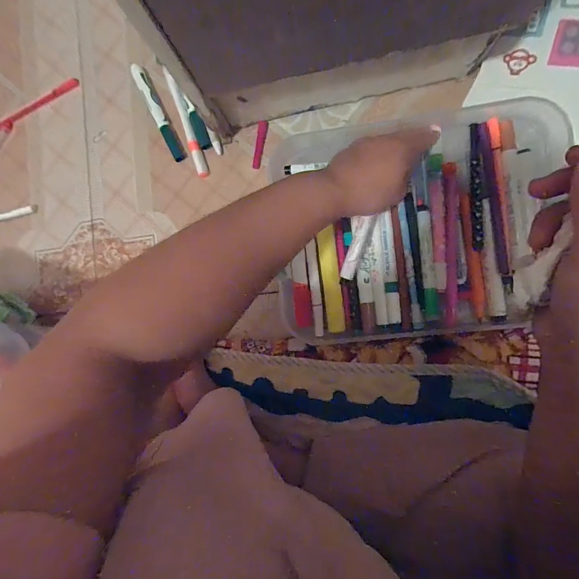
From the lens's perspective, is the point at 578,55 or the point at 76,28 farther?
the point at 76,28

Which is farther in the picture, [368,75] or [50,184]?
[50,184]

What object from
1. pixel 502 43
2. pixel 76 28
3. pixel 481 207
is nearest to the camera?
pixel 481 207

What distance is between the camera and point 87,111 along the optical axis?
0.48 m

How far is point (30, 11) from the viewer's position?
481 millimetres

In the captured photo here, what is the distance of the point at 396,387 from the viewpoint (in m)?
0.36

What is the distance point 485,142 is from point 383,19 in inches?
6.96

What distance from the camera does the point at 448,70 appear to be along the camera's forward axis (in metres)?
0.41

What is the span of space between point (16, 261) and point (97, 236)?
5.09 inches

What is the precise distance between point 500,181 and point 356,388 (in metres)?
0.25

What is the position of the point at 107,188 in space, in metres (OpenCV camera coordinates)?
(-0.242, -0.135, 0.477)

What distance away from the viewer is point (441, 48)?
1.319 ft

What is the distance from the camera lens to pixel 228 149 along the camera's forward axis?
0.45 meters

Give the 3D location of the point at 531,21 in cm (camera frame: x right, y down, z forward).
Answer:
(25.6, -28.3, 37.9)

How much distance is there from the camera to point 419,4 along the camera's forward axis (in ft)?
1.25

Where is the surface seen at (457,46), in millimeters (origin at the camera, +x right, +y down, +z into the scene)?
(188, -270, 400)

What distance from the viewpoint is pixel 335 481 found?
0.33m

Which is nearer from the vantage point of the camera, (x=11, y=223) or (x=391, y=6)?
(x=391, y=6)

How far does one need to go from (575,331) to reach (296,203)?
18.9 centimetres

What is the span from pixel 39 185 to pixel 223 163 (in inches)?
10.61

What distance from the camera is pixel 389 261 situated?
0.36 m

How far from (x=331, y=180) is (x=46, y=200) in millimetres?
436

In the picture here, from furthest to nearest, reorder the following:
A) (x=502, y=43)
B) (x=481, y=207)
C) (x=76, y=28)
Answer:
(x=76, y=28), (x=502, y=43), (x=481, y=207)
